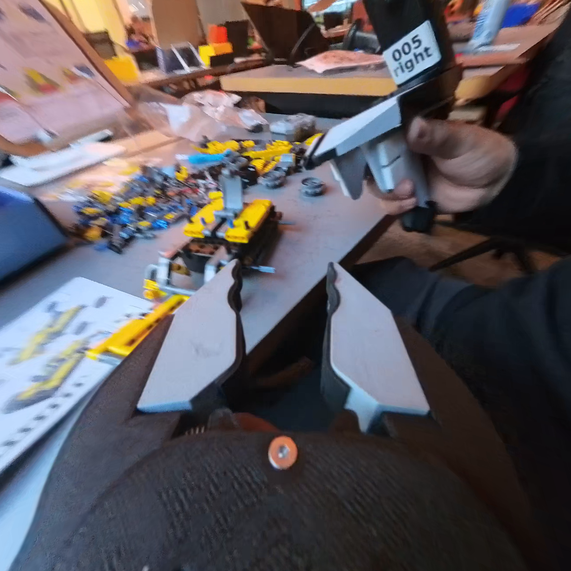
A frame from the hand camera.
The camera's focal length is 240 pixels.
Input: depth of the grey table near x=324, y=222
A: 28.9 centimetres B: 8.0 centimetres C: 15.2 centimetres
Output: A
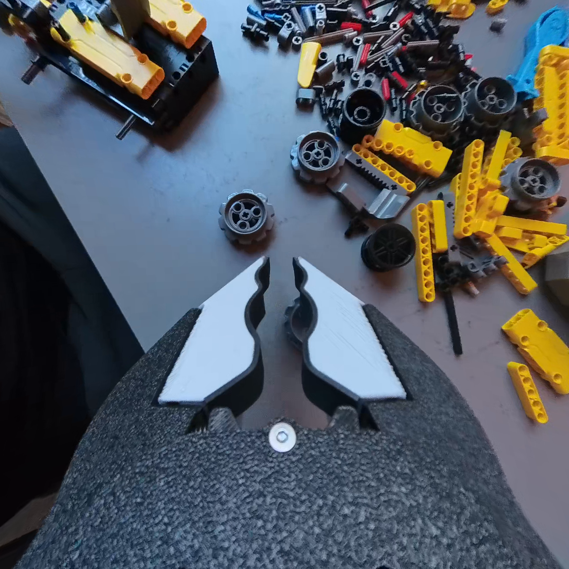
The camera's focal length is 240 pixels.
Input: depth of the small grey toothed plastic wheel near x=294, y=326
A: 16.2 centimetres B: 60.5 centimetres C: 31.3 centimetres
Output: A
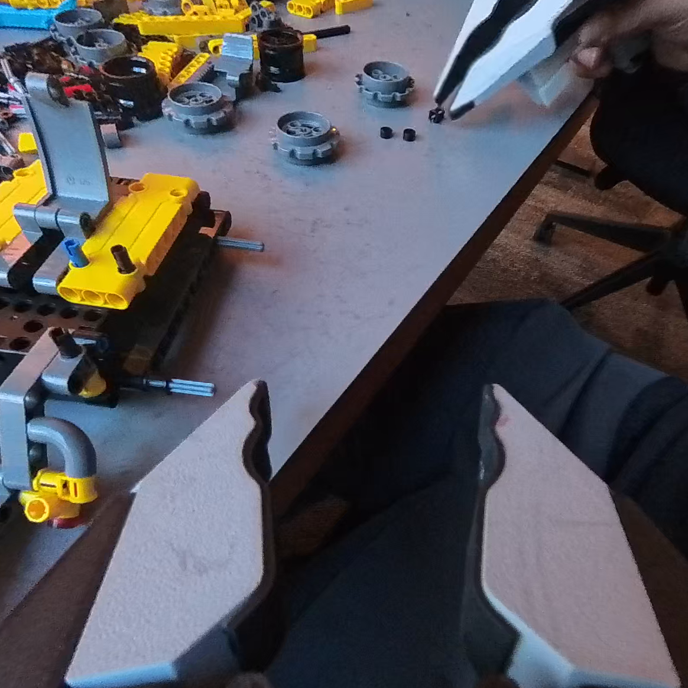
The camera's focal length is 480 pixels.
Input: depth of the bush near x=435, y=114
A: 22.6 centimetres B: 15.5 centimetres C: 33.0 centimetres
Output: C
